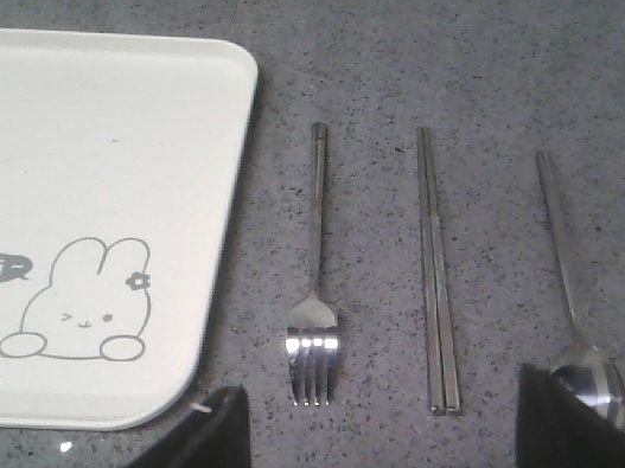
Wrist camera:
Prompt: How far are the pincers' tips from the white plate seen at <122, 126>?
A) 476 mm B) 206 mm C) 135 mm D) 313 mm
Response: D)

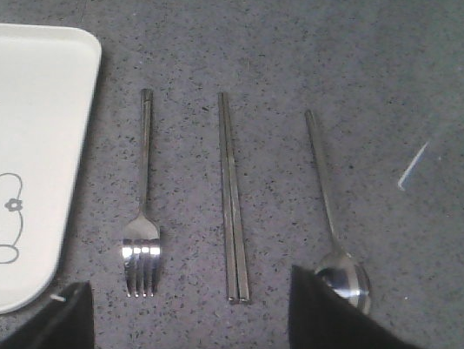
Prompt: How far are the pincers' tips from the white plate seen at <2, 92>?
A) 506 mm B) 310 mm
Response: B)

